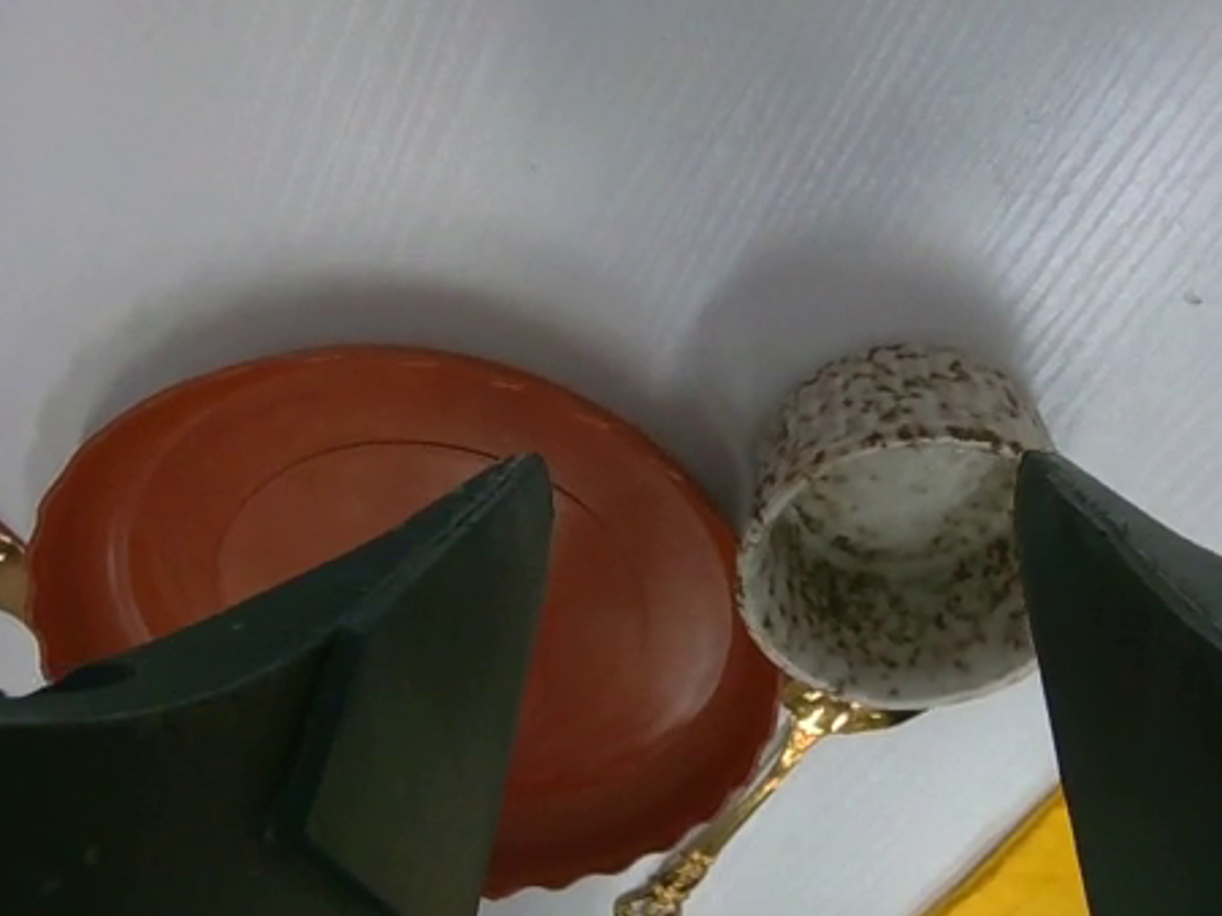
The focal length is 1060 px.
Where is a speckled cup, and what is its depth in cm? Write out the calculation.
Position in the image: (881, 594)
Edges: (880, 704), (902, 347)
Span in pixels = √((902 - 880)² + (704 - 347)²) = 358 px
True span ≈ 7.5 cm
Depth = focal length · true span / span in pixels = 1060 · 7.5 / 358 = 22.2 cm
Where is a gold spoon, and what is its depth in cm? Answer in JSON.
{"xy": [646, 911], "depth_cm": 32.5}
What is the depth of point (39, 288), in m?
0.22
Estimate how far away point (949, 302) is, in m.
0.22
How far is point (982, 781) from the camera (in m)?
0.29
